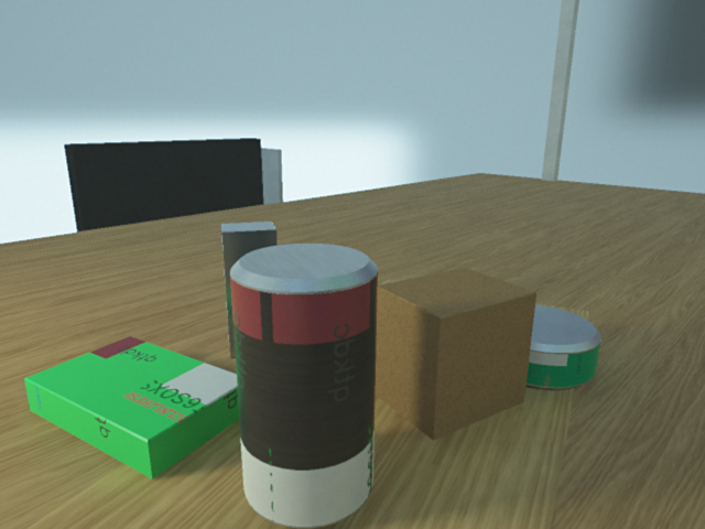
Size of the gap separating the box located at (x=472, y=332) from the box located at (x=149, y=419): 8.2cm
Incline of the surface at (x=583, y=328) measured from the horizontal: 0°
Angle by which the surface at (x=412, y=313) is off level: 90°
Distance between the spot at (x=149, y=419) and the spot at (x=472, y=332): 18.7cm
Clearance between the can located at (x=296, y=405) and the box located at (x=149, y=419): 3.9cm
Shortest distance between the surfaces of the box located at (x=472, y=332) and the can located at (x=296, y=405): 4.6cm
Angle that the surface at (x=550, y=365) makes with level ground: 90°
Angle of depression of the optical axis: 16°
